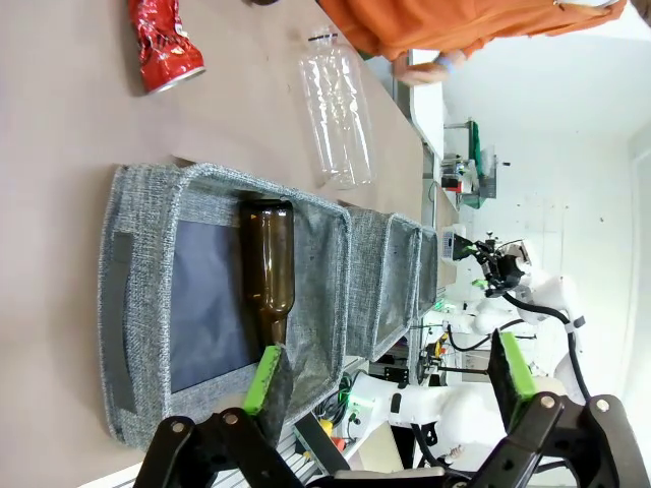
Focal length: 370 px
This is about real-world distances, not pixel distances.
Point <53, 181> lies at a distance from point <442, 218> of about 88.1 inches.
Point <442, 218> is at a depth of 87.9 inches.
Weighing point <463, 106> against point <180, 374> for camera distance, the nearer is point <180, 374>.
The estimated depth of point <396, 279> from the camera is 30.3 inches.
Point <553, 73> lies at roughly 90.7 inches from the camera.
